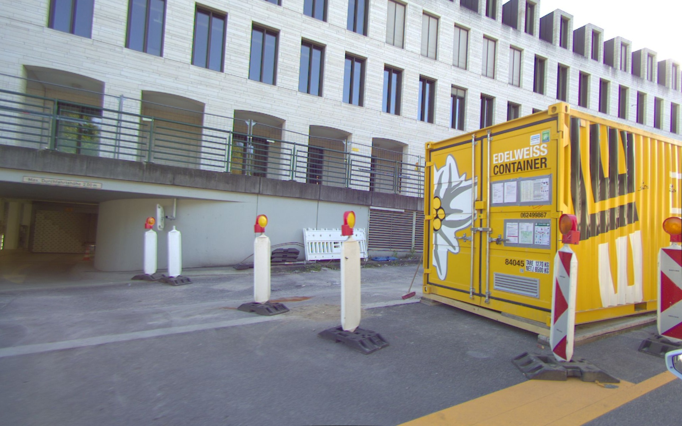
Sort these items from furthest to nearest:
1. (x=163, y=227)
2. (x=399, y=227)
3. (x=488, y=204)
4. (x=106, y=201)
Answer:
(x=399, y=227) → (x=106, y=201) → (x=163, y=227) → (x=488, y=204)

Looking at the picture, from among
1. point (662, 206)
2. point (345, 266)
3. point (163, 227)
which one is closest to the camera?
point (345, 266)

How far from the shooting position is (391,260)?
1199cm

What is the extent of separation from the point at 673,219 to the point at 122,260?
12561 millimetres

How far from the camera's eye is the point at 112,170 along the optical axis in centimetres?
872

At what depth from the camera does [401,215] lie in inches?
517

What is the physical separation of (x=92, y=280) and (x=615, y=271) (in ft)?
33.6

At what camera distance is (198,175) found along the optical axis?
9605 mm

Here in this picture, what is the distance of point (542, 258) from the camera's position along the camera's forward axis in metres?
4.36

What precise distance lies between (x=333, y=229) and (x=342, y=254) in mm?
7290

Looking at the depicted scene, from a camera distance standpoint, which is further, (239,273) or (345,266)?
(239,273)

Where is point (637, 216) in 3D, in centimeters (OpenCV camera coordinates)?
(427, 0, 508)

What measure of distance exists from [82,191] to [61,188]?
1.02m

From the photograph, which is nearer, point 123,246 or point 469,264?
point 469,264

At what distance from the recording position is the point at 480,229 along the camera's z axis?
5.22 meters

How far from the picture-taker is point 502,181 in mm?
4899

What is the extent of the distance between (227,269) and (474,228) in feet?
22.3

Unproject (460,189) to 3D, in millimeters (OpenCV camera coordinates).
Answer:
(1885, -401, 5648)

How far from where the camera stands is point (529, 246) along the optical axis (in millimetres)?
4498

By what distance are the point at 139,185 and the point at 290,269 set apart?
4453 millimetres

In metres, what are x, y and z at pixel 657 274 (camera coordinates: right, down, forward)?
(3.78, 0.68, 4.21)

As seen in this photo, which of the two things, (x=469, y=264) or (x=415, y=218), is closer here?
(x=469, y=264)

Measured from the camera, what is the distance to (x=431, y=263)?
614 cm
